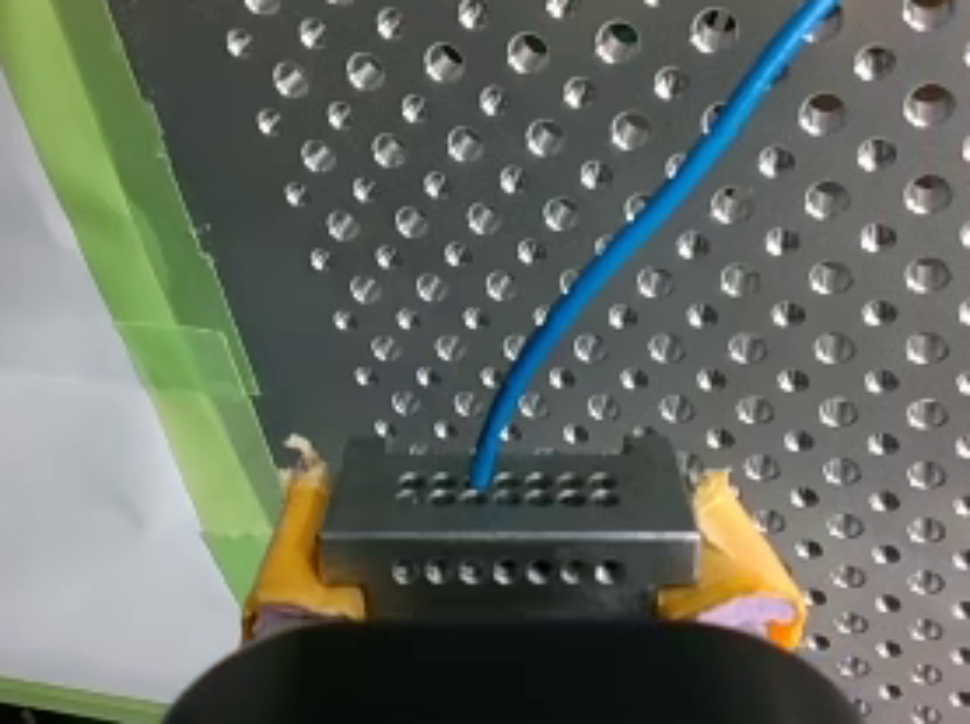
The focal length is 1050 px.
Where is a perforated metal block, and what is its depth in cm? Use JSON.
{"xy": [558, 543], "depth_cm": 10.8}
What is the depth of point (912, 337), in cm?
24.5
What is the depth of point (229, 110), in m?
0.264
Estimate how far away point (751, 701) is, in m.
0.080
